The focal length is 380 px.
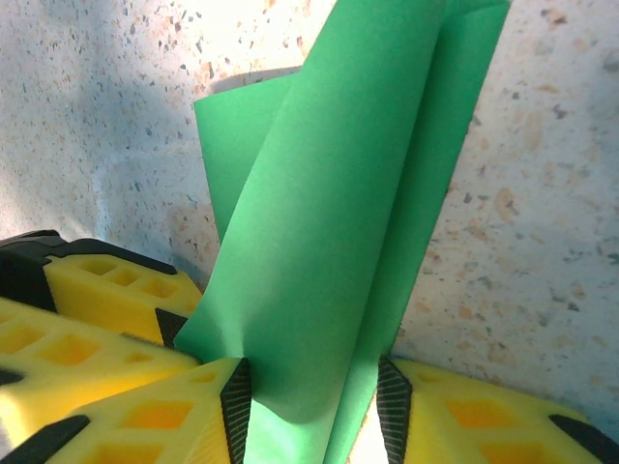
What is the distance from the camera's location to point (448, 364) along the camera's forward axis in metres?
0.081

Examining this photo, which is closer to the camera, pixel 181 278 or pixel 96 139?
pixel 181 278

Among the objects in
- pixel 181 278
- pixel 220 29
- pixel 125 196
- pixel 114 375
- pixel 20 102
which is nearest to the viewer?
pixel 114 375

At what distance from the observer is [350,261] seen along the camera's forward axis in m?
0.078

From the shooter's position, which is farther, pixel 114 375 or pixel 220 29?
pixel 220 29

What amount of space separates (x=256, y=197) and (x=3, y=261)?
0.093 meters

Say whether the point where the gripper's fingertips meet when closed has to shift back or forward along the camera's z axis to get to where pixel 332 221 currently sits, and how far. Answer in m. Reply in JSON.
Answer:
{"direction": "back", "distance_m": 0.018}

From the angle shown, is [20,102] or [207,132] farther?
[20,102]

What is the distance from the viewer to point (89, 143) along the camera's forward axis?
179 millimetres

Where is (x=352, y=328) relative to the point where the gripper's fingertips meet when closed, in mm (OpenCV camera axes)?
(8, -13, -6)

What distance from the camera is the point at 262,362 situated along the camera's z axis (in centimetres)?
9.2

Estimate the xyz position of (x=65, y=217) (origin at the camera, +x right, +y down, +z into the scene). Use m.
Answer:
(-0.149, -0.011, 0.227)

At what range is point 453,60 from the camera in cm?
6.4

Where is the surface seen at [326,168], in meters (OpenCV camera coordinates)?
(0.003, -0.013, 0.072)

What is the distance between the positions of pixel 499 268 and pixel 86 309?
0.368ft

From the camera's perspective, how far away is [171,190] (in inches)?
5.49

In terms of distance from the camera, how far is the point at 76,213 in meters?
0.212

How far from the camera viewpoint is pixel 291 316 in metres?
0.084

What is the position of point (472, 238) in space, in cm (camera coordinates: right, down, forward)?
(3.1, 0.0, 7.2)

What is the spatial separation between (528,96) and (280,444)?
97mm

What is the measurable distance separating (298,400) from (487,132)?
0.240 ft

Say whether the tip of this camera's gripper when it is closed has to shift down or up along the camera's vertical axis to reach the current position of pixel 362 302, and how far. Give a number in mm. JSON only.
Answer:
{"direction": "up", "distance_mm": 20}

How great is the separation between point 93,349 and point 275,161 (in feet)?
0.204

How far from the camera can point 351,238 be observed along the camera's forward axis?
0.248 ft

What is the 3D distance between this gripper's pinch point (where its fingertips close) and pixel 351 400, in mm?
12

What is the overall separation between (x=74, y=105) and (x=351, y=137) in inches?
6.73

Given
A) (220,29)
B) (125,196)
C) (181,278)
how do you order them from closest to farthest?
1. (220,29)
2. (181,278)
3. (125,196)
